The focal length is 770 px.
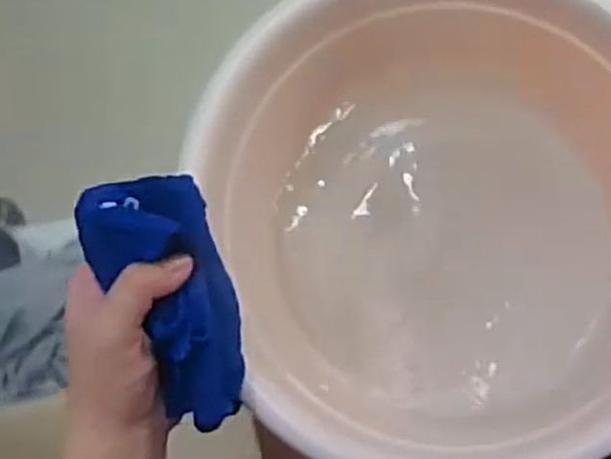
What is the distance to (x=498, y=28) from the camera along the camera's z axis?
589 mm

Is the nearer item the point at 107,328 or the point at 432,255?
the point at 107,328

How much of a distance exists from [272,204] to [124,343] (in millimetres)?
192

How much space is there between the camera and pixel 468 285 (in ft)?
1.987

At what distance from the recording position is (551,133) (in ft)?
1.935

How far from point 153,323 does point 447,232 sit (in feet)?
0.865

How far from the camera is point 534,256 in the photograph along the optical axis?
23.44 inches

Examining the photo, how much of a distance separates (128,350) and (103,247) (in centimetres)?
5.7

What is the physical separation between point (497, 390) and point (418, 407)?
0.203 feet

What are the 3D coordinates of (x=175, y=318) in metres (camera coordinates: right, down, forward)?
(-0.067, 0.048, 0.439)

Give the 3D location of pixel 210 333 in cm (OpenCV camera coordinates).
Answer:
(-4.9, 5.6, 43.6)

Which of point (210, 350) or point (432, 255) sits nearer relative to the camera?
point (210, 350)

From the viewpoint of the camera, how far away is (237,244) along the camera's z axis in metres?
0.555

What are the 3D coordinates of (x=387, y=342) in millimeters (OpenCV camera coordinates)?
(64, 87, 600)

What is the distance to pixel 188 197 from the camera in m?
0.439

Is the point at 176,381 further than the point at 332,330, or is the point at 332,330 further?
the point at 332,330

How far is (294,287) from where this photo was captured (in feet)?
1.970

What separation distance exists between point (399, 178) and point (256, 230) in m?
0.124

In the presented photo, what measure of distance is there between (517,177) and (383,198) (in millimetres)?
109

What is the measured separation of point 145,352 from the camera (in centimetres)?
43.9

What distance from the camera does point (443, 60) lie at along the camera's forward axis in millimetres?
605
